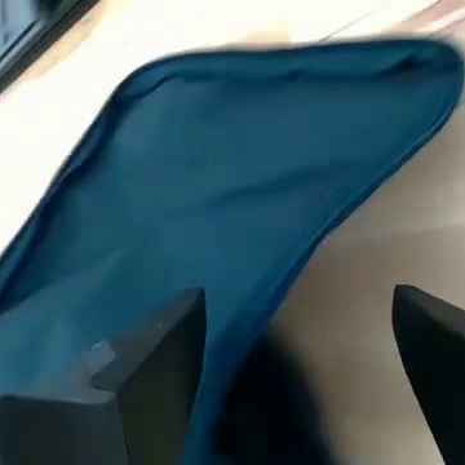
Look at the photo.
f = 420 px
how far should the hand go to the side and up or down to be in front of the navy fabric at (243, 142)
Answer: Move the gripper 2.3 cm left and 1.9 cm up.
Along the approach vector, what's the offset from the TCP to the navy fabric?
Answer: 15.0 cm forward.
